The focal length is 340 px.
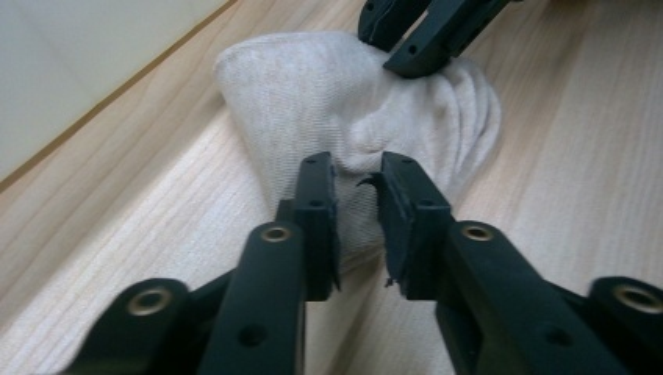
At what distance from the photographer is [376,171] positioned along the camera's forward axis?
105 mm

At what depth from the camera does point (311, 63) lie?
0.345 ft

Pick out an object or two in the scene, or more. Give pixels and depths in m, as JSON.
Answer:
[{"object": "cloth", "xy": [329, 100], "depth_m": 0.103}]

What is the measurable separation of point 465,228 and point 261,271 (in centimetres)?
4.1

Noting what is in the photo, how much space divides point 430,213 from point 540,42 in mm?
142

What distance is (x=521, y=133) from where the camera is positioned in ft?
0.449

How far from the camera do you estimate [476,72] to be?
0.133m

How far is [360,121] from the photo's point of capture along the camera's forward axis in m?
0.111

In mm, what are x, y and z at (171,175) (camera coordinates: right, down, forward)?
(-60, -5, 126)

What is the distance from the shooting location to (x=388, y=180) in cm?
9.0

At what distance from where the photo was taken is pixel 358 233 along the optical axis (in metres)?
0.100

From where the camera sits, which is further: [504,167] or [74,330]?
[504,167]

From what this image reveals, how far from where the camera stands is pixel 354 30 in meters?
0.164

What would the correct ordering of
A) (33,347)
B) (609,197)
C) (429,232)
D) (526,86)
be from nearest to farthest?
(429,232)
(33,347)
(609,197)
(526,86)

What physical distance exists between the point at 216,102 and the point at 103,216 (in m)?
0.061

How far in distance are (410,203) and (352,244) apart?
3.0 centimetres

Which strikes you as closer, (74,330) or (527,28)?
(74,330)

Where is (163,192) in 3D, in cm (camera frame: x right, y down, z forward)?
(-6.1, 0.2, 12.2)
